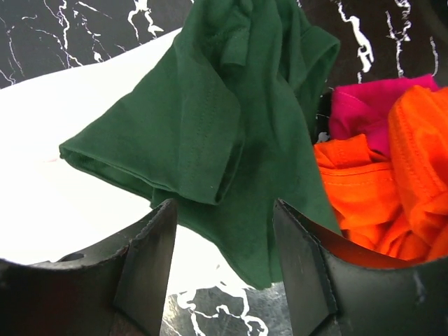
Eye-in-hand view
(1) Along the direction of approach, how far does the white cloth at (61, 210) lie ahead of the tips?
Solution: That'd be 5.2 centimeters.
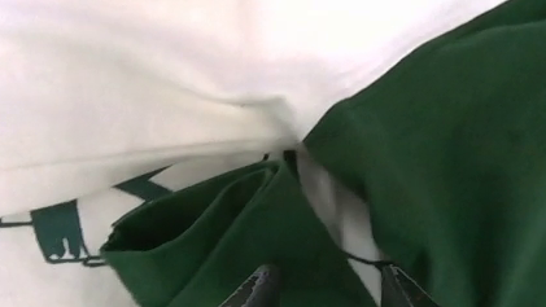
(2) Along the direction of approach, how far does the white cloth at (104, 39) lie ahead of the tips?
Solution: That'd be 8.0 centimeters.
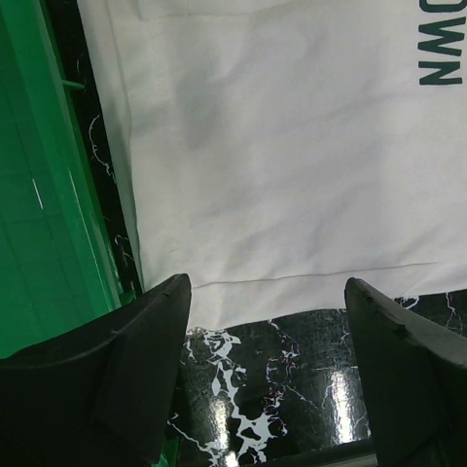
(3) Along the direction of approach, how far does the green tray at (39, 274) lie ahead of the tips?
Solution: That'd be 5.4 centimeters.
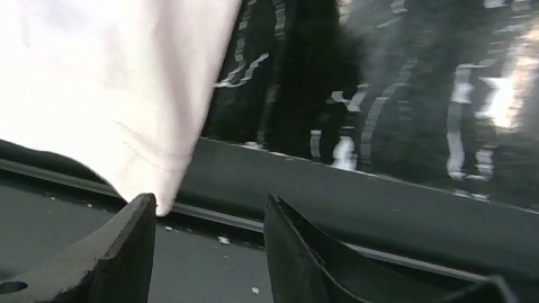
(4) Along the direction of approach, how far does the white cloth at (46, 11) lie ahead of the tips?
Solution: That'd be 6.2 centimeters.
